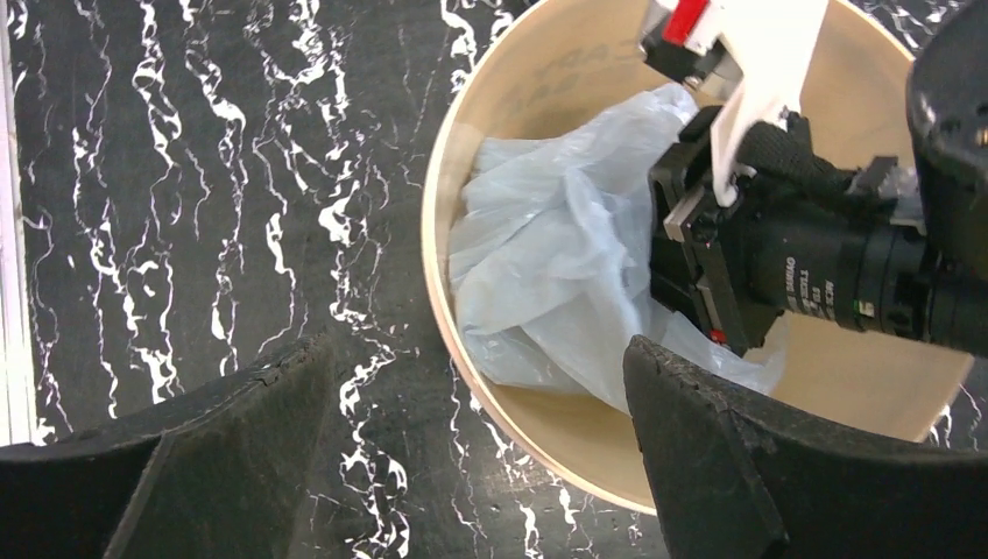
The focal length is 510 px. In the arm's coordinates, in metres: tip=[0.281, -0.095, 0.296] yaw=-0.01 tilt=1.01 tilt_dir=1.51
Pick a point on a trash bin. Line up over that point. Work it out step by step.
Trash bin: at (876, 381)
Going straight down, the gripper lands at: (454, 350)
Offset right in the picture ≈ 0.187 m
Offset up in the picture ≈ -0.015 m
Picture right, in the arm's axes = (cos(yaw), sin(yaw)) = (cos(-0.01), sin(-0.01)) = (1.000, -0.010)
Picture up, in the arm's axes = (-sin(yaw), cos(yaw)) = (0.010, 1.000)
Move = offset right · picture right + offset up · picture up = 0.187 · (1.000, -0.010) + (-0.015) · (0.010, 1.000) = (0.187, -0.017) m
Target = tip + move = (0.281, -0.095) + (0.187, -0.017) = (0.468, -0.112) m
Length of the move = √(0.187² + (-0.017)²) = 0.188 m
Lined up to begin with (within 0.02 m)? 0.188 ≥ 0.02, so no
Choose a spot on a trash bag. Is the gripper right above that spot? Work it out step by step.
Trash bag: at (550, 238)
Going straight down, the gripper lands at: (454, 350)
Offset right in the picture ≈ 0.040 m
Offset up in the picture ≈ 0.052 m
Picture right, in the arm's axes = (cos(yaw), sin(yaw)) = (cos(-0.01), sin(-0.01)) = (1.000, -0.010)
Picture up, in the arm's axes = (-sin(yaw), cos(yaw)) = (0.010, 1.000)
Move = offset right · picture right + offset up · picture up = 0.040 · (1.000, -0.010) + 0.052 · (0.010, 1.000) = (0.041, 0.052) m
Target = tip + move = (0.281, -0.095) + (0.041, 0.052) = (0.322, -0.043) m
Length of the move = √(0.041² + 0.052²) = 0.066 m
Lined up (within 0.02 m)? 0.066 ≥ 0.02, so no
